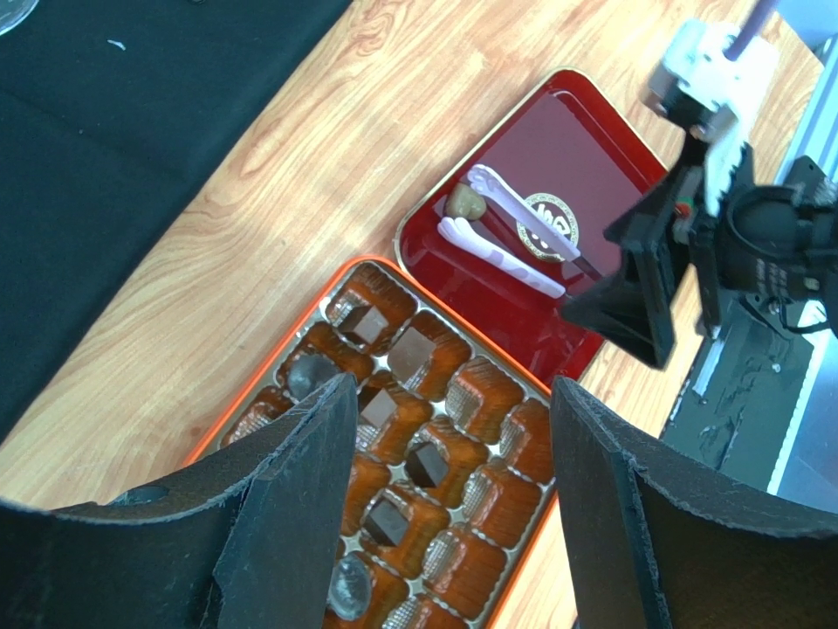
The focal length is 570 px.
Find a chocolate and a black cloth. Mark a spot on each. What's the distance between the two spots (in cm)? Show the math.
Chocolate: pixel (426, 466), depth: about 33.6 cm
Black cloth: pixel (65, 129), depth: about 30.7 cm
Difference in the image plane: about 27.4 cm
Depth difference = 33.6 - 30.7 = 2.9 cm
Distance = sqrt(difference in the image plane^2 + depth difference^2) = sqrt(27.4^2 + 2.9^2) = 27.6 cm
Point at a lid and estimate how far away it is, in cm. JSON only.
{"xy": [566, 151], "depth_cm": 45.9}
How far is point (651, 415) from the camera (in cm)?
45.0
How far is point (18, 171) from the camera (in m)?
0.29
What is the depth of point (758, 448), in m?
0.48
